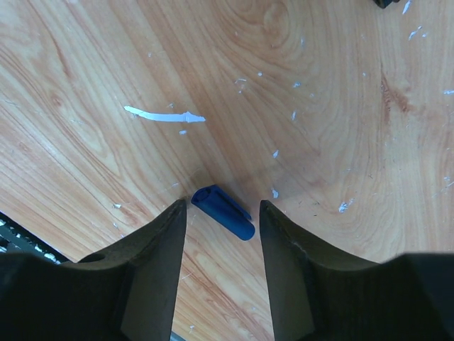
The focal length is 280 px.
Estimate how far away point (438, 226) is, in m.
0.176
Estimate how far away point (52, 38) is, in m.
0.099
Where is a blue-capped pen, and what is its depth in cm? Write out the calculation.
Location: (210, 199)
Opposite edges: (218, 221), (234, 200)
Span in pixels = sqrt((234 - 218)**2 + (221 - 200)**2) = 26 px
Physical span ~ 1.4 cm
Depth = focal length * physical span / span in pixels = 280 * 1.4 / 26 = 15.1 cm
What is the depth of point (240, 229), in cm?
15.3
